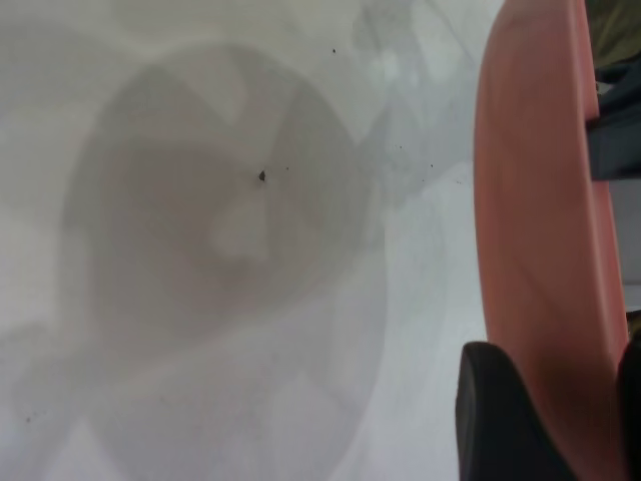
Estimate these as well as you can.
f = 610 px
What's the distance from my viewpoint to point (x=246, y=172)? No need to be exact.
28cm
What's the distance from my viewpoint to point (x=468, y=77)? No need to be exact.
47cm
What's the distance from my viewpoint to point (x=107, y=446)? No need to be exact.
21cm
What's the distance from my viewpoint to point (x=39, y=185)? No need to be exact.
20cm
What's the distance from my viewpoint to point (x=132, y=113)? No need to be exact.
23cm
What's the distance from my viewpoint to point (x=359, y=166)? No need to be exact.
35cm
